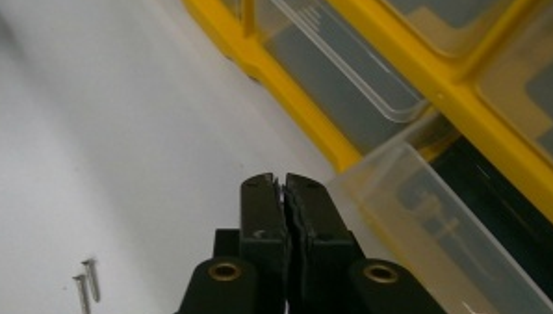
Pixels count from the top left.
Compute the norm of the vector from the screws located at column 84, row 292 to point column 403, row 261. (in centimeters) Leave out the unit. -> 17.8
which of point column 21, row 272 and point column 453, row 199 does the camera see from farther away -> point column 21, row 272
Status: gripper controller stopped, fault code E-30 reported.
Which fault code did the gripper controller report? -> The gripper controller reported fault code E-30.
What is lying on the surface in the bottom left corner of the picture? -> Two small metal screws are lying there.
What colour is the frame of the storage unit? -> Yellow
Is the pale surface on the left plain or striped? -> Plain
